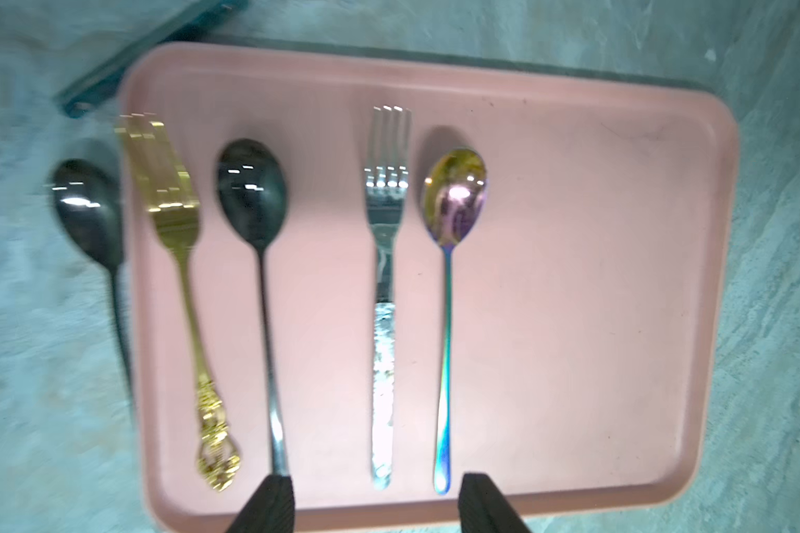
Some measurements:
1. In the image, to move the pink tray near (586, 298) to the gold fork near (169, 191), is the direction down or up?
up
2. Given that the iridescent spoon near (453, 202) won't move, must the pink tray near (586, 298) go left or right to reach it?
left
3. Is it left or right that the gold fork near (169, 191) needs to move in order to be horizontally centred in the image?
right
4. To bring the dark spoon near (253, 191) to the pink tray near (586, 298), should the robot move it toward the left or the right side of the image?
right
